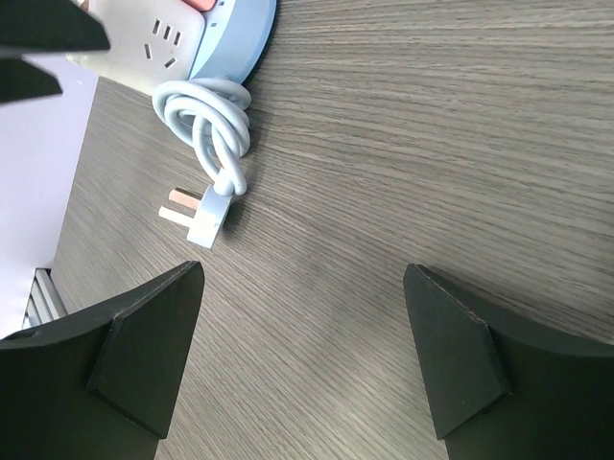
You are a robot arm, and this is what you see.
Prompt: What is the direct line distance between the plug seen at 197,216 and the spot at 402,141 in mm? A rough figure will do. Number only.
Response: 121

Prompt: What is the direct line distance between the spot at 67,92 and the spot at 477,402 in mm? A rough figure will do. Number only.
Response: 570

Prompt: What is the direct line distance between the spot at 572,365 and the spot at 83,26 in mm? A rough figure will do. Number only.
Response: 207

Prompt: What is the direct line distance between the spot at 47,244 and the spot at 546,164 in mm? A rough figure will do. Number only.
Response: 620

